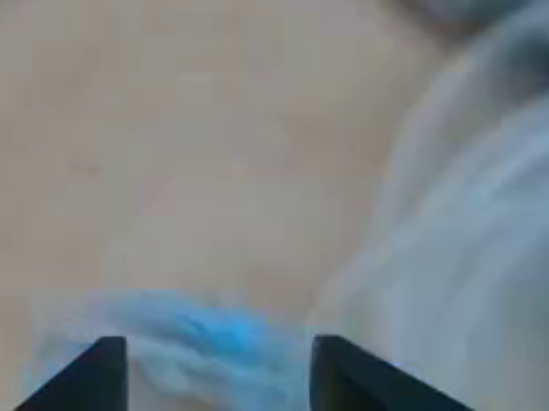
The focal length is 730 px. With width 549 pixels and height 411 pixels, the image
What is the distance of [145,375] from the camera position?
41.0cm

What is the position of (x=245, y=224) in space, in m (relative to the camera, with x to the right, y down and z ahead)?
(-0.021, 0.012, 0.471)

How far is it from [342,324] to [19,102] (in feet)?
0.813

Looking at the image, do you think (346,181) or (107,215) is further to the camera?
(346,181)

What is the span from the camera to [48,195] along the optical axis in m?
0.435

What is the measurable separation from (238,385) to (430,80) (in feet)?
0.916

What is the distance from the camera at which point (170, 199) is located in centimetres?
46.1

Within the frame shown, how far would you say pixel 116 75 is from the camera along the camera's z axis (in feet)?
1.589

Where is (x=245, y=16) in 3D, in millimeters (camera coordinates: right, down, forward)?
(-24, -137, 540)

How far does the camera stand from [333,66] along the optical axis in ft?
1.796

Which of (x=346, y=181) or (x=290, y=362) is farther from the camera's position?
(x=346, y=181)

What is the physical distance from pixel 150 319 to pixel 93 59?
0.183m

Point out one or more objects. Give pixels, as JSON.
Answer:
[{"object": "blue cable", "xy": [197, 351]}]

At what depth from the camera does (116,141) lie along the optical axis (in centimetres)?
46.5

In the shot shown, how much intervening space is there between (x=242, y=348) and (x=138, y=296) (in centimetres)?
6.8

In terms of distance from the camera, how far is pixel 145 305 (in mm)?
426

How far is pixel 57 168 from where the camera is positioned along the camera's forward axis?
1.456ft

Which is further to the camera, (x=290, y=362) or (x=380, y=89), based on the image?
(x=380, y=89)
